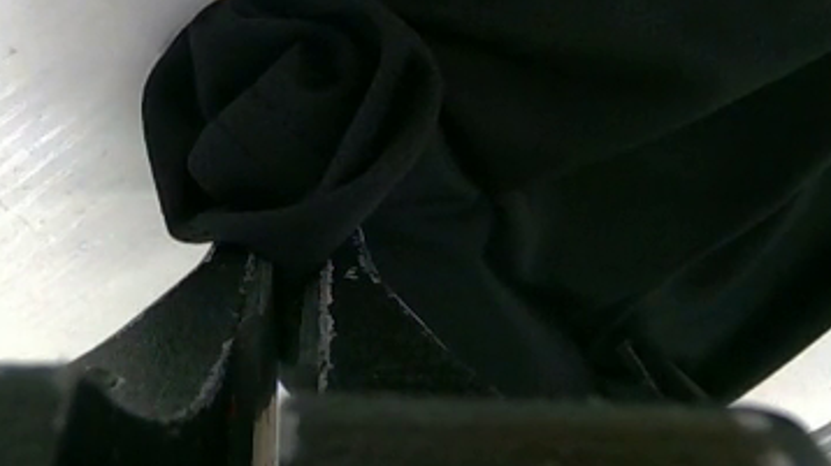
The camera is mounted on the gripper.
* **the black cloth at column 709, row 49 L/R:** right
